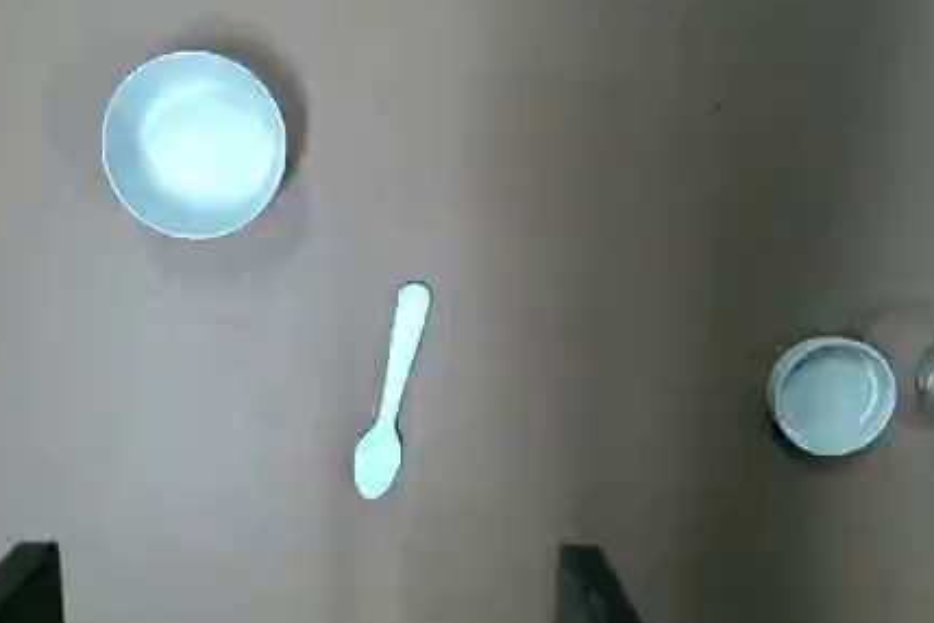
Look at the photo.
<question>Tell me if the small metal cup would slide into a 6 cm opening without touching the sides.</question>
<answer>no</answer>
<question>Please estimate how far the green spoon seen at (395, 386) lies from the bowl seen at (194, 142). Round it.</question>
<answer>22 cm</answer>
